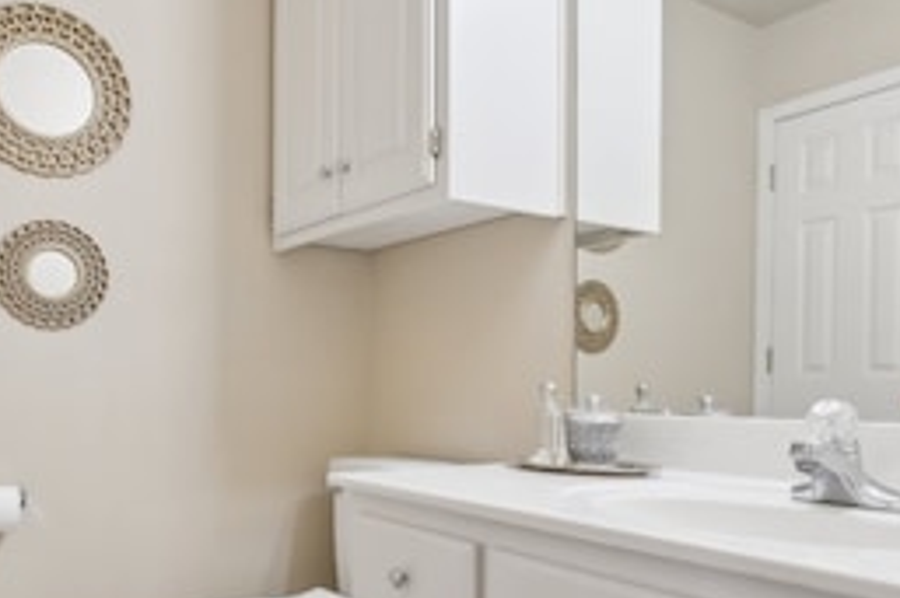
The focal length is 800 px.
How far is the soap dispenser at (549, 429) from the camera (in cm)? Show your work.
Edge pixels: (557, 382), (542, 466)
True size ≈ 16.7 cm
Size in pixels = √((557 - 542)² + (466 - 382)²) = 85 px
Depth = focal length × true size / size in pixels = 800 × 16.7 / 85 = 157.2 cm
